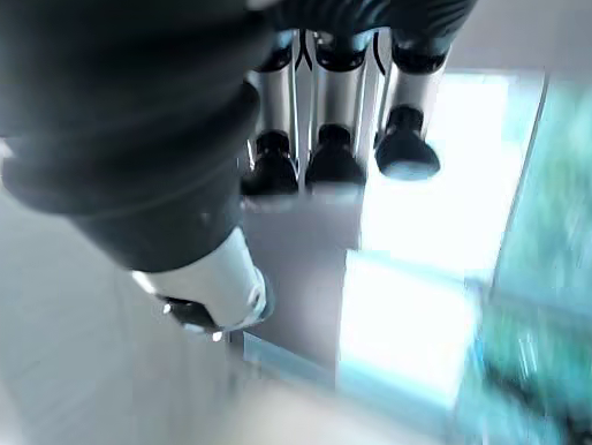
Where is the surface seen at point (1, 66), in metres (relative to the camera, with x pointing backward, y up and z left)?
(-0.059, 0.026, 0.049)

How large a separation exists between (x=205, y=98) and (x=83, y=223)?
0.052 m

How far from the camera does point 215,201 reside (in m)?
0.104

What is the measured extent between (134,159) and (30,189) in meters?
0.025

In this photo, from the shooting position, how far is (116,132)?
0.241ft

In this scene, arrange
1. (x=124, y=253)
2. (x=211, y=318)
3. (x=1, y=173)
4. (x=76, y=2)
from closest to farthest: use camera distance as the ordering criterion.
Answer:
(x=76, y=2)
(x=1, y=173)
(x=124, y=253)
(x=211, y=318)

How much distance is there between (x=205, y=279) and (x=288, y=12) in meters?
0.106

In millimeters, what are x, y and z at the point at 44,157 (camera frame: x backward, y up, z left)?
(-76, 14, 54)

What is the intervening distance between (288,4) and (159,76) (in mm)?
87

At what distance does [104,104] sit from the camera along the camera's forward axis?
0.220 ft

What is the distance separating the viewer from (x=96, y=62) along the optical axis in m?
0.062

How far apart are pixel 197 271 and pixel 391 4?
0.416 feet

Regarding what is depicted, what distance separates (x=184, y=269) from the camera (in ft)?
0.397

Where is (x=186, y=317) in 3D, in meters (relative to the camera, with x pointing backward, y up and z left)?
(-0.154, -0.042, 0.048)

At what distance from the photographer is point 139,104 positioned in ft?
0.226

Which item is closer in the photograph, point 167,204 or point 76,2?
point 76,2

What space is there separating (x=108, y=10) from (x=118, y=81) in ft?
0.038

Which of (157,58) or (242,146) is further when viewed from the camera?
(242,146)

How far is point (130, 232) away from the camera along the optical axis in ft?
0.333

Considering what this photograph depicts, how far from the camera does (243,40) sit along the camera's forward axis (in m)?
0.072

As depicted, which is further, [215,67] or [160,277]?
[160,277]

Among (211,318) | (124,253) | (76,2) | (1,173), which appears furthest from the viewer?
(211,318)

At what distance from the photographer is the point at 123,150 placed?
77 millimetres
